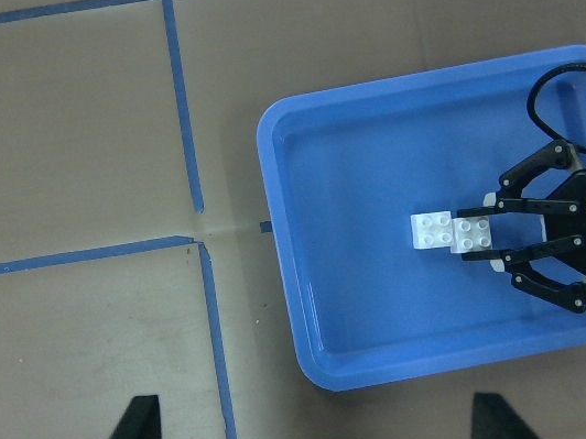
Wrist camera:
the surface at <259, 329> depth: 483 millimeters.
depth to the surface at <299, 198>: 485 millimeters.
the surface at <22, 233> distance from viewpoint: 481 millimeters.
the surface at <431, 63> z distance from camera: 495 millimeters.
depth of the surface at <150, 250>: 483 millimeters.
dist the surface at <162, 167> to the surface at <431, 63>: 278 millimeters.
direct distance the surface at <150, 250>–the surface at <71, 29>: 229 millimeters.
